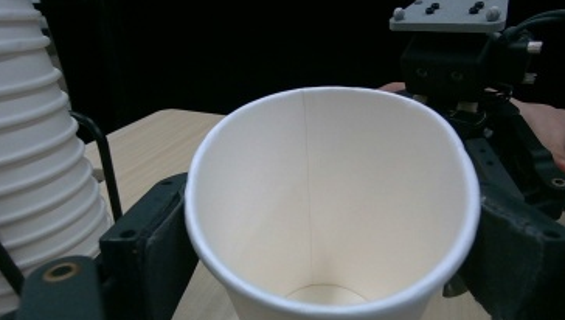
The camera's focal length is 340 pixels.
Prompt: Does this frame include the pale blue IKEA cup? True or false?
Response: false

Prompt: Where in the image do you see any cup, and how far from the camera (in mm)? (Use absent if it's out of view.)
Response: 329,215, 143 mm

